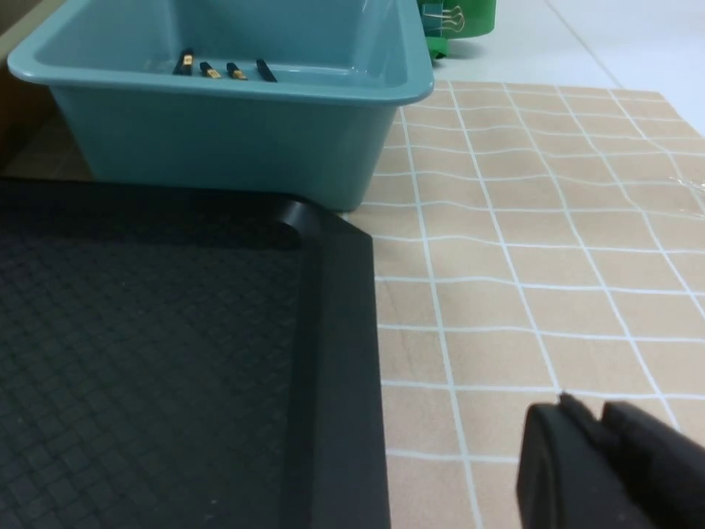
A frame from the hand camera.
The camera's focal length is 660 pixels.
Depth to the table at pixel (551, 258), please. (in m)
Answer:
0.411 m.
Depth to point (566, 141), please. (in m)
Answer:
0.550 m.
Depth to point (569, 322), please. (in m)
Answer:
0.363 m.
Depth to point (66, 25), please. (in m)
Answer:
0.414 m.
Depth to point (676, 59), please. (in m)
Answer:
0.735 m.
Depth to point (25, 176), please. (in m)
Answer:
0.442 m.
